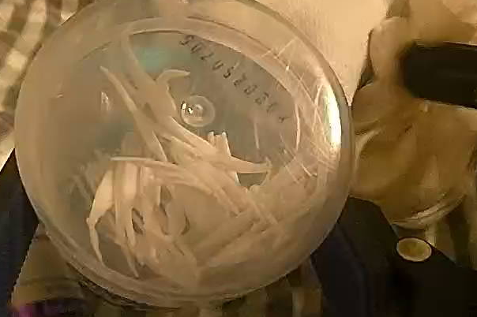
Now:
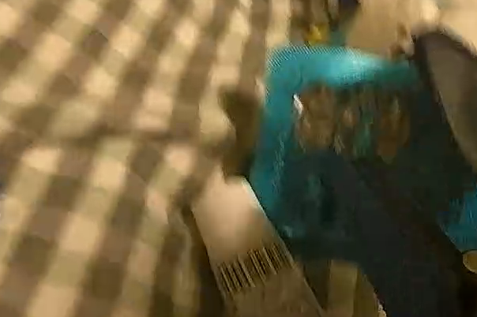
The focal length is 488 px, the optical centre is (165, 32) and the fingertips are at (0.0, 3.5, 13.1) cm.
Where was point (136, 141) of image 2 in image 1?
out of view
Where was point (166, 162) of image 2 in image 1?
out of view
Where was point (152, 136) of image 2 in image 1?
out of view
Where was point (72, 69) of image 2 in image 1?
out of view
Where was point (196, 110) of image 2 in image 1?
[14, 109]
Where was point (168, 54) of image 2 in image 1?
[1, 75]
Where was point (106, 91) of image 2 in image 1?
out of view
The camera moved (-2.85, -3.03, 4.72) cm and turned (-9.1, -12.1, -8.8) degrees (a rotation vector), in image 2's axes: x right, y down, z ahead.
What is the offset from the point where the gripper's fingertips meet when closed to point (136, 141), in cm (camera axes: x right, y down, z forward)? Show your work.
In image 1: out of view, so can't triangulate
Depth by eye: about 13.9 cm
Right of the camera = (x - centre x) * depth / focal length = (136 - 165) * 13.9 / 488 = -0.8 cm
Down from the camera = (y - centre y) * depth / focal length = (141 - 32) * 13.9 / 488 = 3.1 cm
From the fingertips = (right, down, depth) - fingertips = (-0.8, 3.1, 13.9) - (0.0, 3.5, 13.1) = (-0.8, -0.4, 0.8) cm
Between the fingers? maybe
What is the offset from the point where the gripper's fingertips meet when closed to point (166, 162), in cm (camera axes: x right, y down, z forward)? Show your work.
In image 1: out of view, so can't triangulate
Depth by eye: about 14.2 cm
Right of the camera = (x - centre x) * depth / focal length = (166 - 165) * 14.2 / 488 = 0.0 cm
Down from the camera = (y - centre y) * depth / focal length = (162 - 32) * 14.2 / 488 = 3.8 cm
From the fingertips = (right, down, depth) - fingertips = (0.0, 3.8, 14.2) - (0.0, 3.5, 13.1) = (0.0, 0.3, 1.1) cm
Between the fingers? maybe
